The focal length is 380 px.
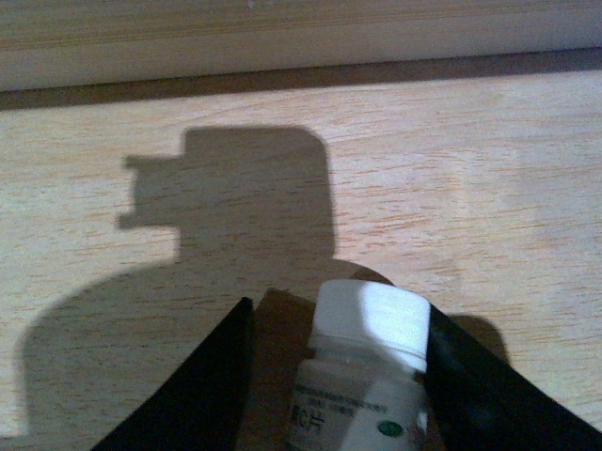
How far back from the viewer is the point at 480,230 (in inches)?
4.48

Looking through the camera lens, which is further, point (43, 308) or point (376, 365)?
point (43, 308)

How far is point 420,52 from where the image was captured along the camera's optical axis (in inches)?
4.98

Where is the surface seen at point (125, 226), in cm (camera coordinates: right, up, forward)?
(-5.4, 0.1, 11.5)

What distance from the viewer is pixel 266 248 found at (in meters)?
0.113

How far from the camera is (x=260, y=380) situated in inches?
3.97

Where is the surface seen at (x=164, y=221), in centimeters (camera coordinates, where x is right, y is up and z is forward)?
(-4.2, 0.3, 11.5)

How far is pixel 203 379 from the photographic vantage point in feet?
0.235

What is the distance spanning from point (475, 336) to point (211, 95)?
0.374 ft

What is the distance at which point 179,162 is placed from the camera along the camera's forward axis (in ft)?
0.400

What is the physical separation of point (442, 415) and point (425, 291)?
0.033 meters

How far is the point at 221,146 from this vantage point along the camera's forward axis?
12.4cm

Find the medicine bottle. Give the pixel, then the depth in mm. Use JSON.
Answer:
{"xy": [362, 377], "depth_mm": 76}

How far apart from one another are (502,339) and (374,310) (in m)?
0.047

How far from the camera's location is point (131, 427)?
2.38 inches

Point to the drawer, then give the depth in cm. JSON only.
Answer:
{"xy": [283, 188], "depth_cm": 11.9}

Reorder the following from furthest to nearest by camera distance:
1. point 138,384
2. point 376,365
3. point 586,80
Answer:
point 586,80 > point 138,384 > point 376,365

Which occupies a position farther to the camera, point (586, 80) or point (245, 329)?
point (586, 80)

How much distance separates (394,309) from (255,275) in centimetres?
4.4
